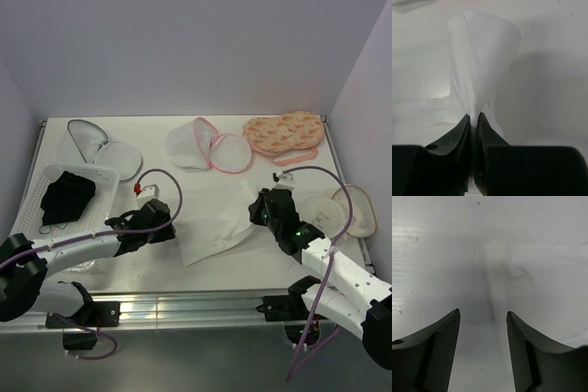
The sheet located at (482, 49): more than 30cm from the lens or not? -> no
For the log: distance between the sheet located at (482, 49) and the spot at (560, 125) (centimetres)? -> 13.9
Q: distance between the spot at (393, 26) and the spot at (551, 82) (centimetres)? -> 31.3
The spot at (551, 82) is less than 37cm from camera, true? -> yes
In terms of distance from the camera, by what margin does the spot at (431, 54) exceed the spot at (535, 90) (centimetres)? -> 5.7
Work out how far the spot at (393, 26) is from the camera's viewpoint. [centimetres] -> 31.9
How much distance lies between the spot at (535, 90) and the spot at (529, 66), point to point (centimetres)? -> 3.4
